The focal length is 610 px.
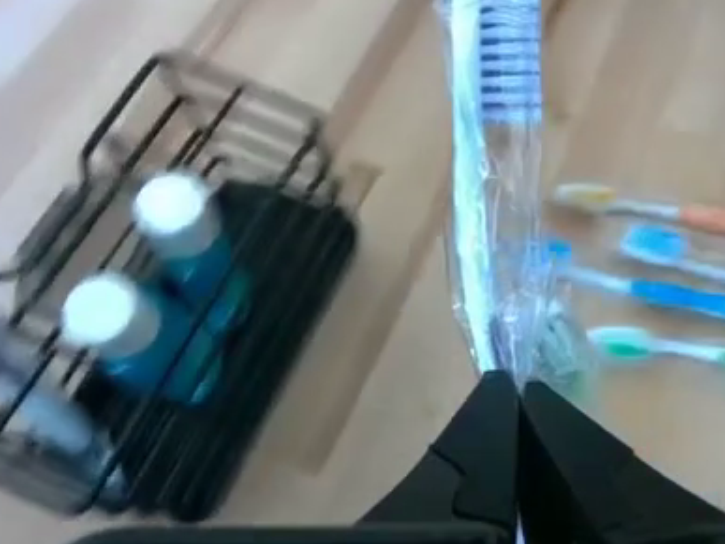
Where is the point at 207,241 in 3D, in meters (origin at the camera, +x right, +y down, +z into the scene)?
(-0.057, -0.011, 0.238)

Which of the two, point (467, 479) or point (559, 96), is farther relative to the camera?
point (559, 96)

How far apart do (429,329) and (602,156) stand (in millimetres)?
135

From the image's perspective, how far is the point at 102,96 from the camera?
36.7 centimetres

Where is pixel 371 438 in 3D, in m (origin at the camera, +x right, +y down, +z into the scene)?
(0.005, 0.078, 0.284)

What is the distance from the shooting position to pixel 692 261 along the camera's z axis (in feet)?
0.955

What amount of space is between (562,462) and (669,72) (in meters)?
0.333

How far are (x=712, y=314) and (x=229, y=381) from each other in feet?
0.763

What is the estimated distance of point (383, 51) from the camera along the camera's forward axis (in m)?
0.358

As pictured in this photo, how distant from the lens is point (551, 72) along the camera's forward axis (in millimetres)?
339

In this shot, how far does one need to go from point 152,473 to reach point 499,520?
0.237 m

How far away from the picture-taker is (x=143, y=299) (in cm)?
23.6

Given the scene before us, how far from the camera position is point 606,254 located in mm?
302

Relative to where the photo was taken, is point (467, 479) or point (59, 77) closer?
point (467, 479)

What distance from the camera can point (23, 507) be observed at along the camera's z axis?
29.8 centimetres

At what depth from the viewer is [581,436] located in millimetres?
76

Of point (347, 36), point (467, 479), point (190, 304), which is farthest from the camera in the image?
point (347, 36)

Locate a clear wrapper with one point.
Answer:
(493, 158)
